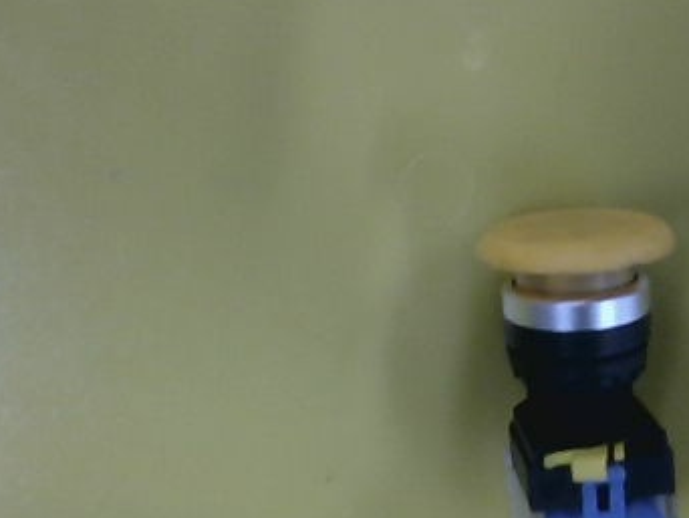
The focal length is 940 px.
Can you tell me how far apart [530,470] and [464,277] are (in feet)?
0.15

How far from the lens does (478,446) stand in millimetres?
215

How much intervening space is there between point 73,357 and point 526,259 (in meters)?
0.10

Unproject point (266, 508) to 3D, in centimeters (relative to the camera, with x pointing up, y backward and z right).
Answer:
(-5.8, -21.7, -1.8)

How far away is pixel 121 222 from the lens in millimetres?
203

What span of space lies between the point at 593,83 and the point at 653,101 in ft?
0.04

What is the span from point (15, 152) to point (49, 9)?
3.0 cm

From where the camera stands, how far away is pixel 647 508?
0.596 ft

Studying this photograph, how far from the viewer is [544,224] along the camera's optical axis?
0.639 feet

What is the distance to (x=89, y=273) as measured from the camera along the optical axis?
205mm

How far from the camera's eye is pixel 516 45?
19.5cm

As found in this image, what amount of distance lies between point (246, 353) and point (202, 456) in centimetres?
2.7

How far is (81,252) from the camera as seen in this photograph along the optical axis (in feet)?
0.67

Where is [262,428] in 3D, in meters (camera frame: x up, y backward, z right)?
(-0.039, -0.213, -0.018)

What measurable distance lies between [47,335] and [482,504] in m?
0.11

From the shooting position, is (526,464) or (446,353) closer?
(526,464)

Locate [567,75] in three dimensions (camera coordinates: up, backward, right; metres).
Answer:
(0.039, -0.197, 0.047)

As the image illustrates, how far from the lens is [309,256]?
20.5 centimetres

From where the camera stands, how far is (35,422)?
8.35 inches

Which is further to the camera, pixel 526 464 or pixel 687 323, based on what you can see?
pixel 687 323
